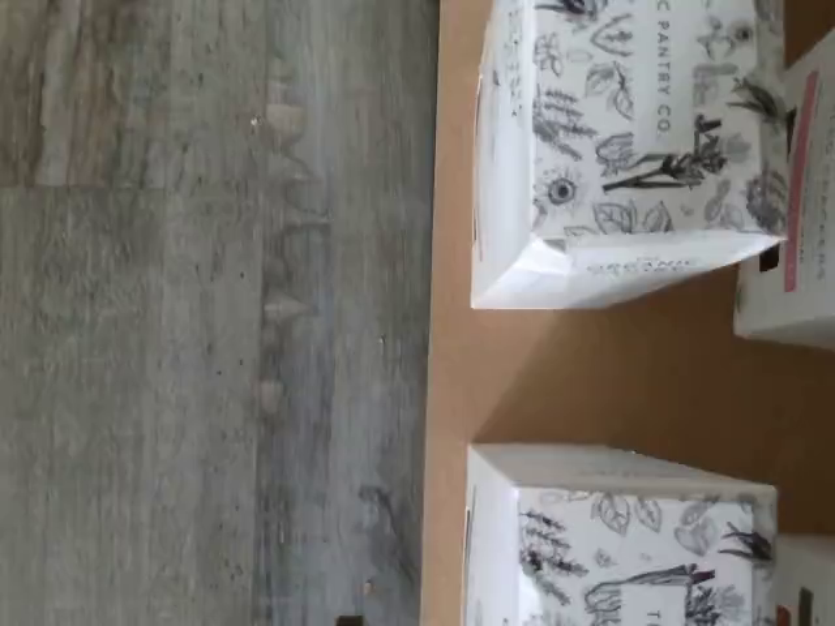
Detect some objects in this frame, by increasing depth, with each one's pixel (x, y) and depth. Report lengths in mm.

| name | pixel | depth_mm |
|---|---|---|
| white floral box | [556, 535] | 186 |
| white floral box | [626, 149] | 194 |

